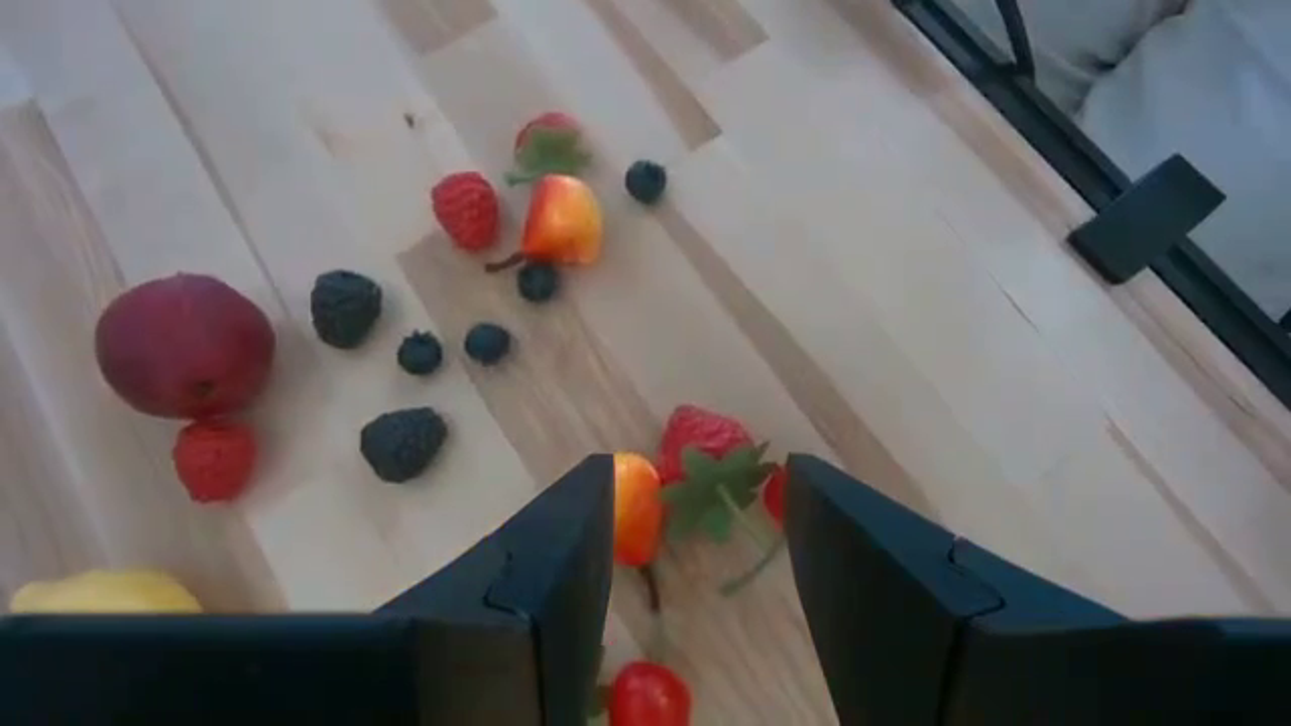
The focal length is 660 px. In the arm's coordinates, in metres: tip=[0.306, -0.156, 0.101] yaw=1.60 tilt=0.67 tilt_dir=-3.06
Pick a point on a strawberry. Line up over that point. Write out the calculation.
Strawberry: pixel (705, 442)
Where the gripper would land: (698, 529)
Offset right in the image ≈ 0.003 m
Offset up in the image ≈ 0.024 m
Image right, in the arm's axes = (cos(yaw), sin(yaw)) = (cos(1.60), sin(1.60)) = (-0.029, 1.000)
Image up, in the arm's axes = (-sin(yaw), cos(yaw)) = (-1.000, -0.029)
Move = offset right × image right + offset up × image up = 0.003 × (-0.029, 1.000) + 0.024 × (-1.000, -0.029) = (-0.024, 0.002) m
Goal = tip + move = (0.306, -0.156) + (-0.024, 0.002) = (0.282, -0.154) m
Distance to move = √((-0.024)² + 0.002²) = 0.024 m
Lined up before the move (within 0.02 m)? 0.024 ≥ 0.02, so no
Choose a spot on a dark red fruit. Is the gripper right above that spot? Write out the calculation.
Dark red fruit: pixel (184, 343)
Where the gripper would land: (698, 529)
Offset right in the image ≈ -0.151 m
Offset up in the image ≈ 0.052 m
Image right, in the arm's axes = (cos(yaw), sin(yaw)) = (cos(1.60), sin(1.60)) = (-0.029, 1.000)
Image up, in the arm's axes = (-sin(yaw), cos(yaw)) = (-1.000, -0.029)
Move = offset right × image right + offset up × image up = -0.151 × (-0.029, 1.000) + 0.052 × (-1.000, -0.029) = (-0.048, -0.153) m
Goal = tip + move = (0.306, -0.156) + (-0.048, -0.153) = (0.258, -0.309) m
Distance to move = √((-0.048)² + (-0.153)²) = 0.160 m
Lined up (within 0.02 m)? 0.160 ≥ 0.02, so no
